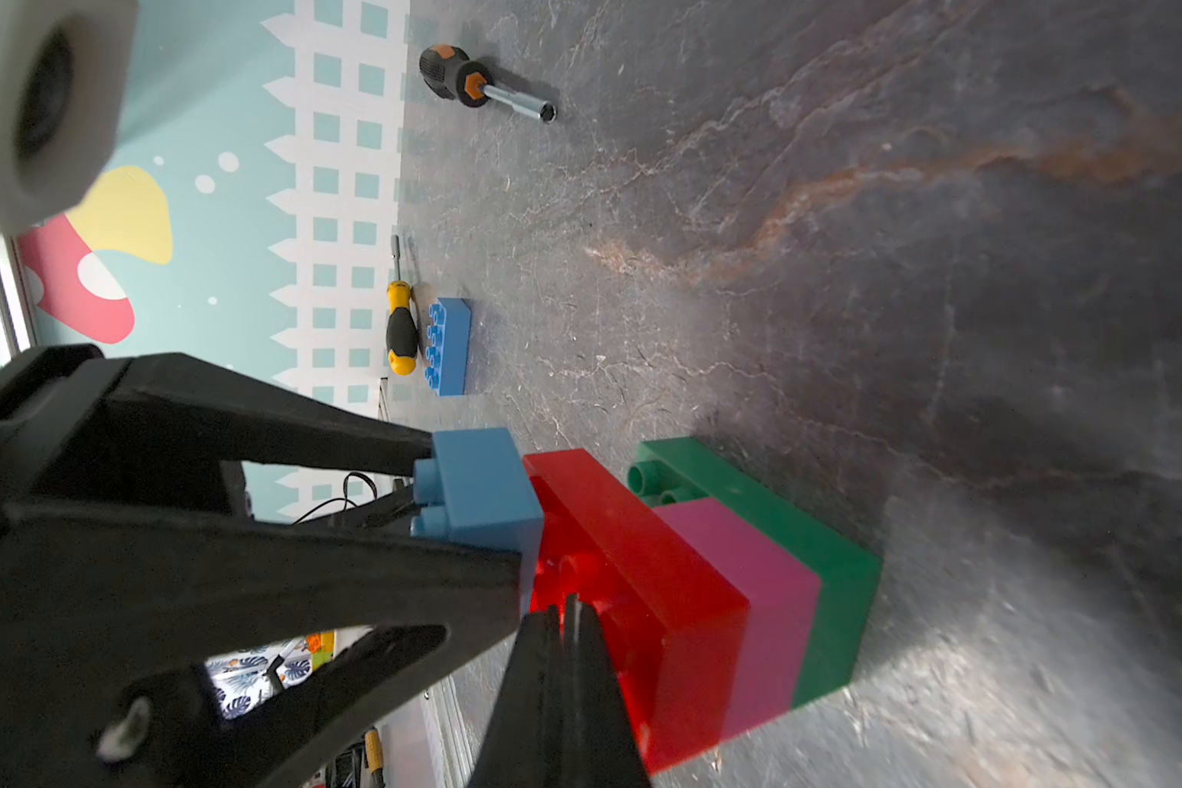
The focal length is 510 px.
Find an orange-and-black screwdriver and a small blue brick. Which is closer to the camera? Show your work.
Orange-and-black screwdriver: at (458, 78), depth: about 32.3 cm
Small blue brick: at (473, 487), depth: about 11.0 cm
Depths: 11.0 < 32.3
Closer to the camera: small blue brick
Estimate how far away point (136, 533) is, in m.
0.074
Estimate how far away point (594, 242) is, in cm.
22.0
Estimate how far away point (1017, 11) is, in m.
0.089
